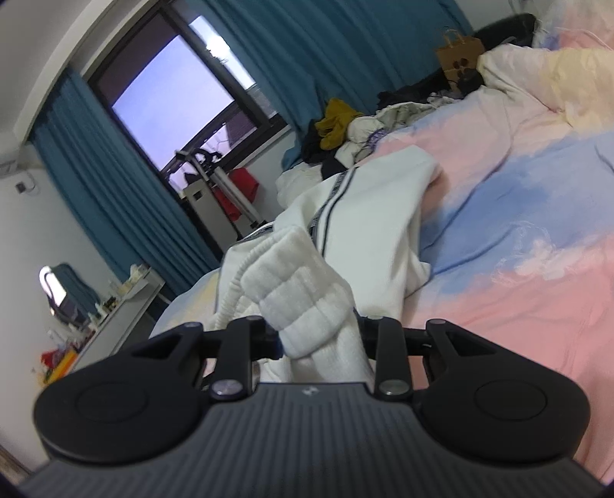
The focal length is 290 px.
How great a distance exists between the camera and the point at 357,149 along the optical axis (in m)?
1.258

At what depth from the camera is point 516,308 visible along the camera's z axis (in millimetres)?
189

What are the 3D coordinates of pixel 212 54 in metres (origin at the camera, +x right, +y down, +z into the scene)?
(-0.721, -1.351, 1.661)

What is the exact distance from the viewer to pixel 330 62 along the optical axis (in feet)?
4.999

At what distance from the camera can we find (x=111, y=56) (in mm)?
1512

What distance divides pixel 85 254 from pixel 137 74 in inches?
59.93

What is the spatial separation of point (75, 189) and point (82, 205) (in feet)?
0.497

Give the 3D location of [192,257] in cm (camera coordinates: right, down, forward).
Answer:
(-88.7, 12.7, 198.9)

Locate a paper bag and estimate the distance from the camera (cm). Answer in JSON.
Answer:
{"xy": [459, 58], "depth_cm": 123.9}

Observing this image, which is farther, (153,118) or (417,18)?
(153,118)

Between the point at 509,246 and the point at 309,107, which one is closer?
the point at 509,246

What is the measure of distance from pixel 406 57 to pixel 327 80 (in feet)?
1.846

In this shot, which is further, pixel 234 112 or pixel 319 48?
pixel 234 112

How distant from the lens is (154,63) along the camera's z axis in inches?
64.81

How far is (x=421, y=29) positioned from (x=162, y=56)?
1.894 m

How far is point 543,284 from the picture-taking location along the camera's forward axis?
18.3 cm

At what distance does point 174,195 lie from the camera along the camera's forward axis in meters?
1.973

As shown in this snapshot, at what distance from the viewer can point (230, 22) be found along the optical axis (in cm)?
133.8
